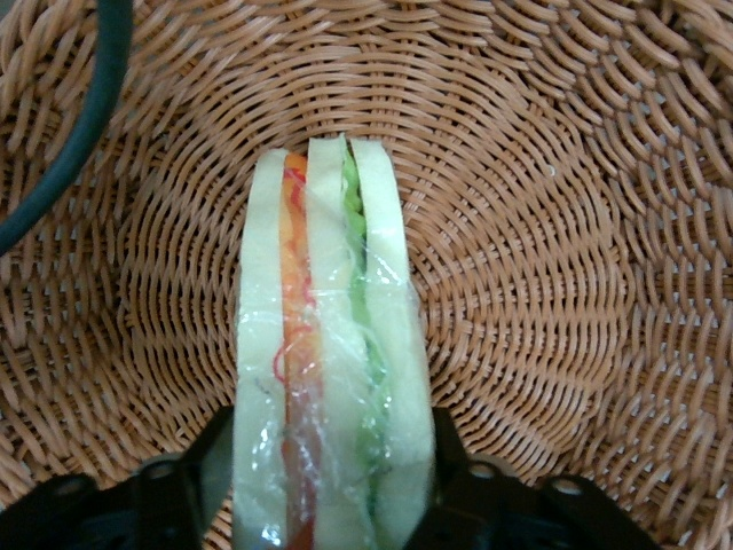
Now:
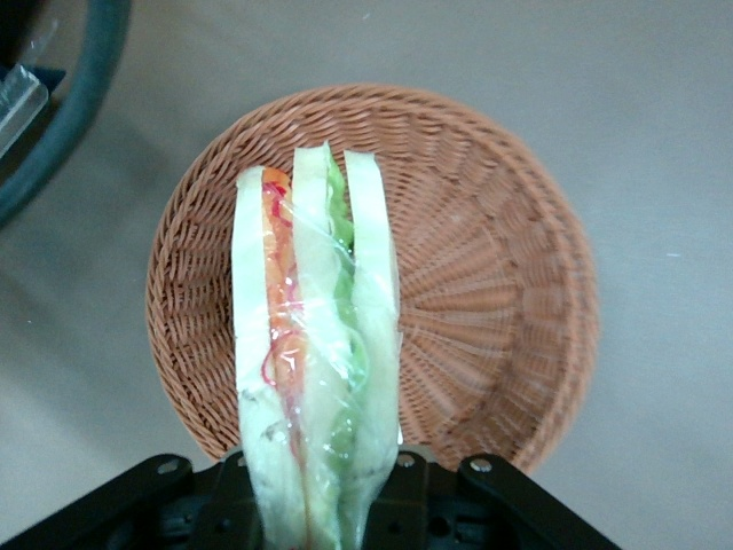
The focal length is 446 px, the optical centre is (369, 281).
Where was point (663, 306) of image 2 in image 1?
out of view
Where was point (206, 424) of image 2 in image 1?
hidden
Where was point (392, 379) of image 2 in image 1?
moved
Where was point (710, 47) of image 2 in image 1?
out of view
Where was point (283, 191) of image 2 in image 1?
moved
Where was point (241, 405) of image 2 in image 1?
moved
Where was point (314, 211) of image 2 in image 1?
moved
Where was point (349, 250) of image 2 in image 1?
moved
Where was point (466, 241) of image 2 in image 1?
[565, 211]
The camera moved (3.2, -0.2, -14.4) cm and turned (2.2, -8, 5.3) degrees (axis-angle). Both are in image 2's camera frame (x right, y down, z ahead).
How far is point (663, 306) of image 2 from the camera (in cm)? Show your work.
In image 1: out of view, so can't triangulate
Estimated depth ≈ 30.3 cm
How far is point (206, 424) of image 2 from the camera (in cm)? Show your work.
In image 1: hidden, so can't triangulate
Estimated depth ≈ 31.8 cm
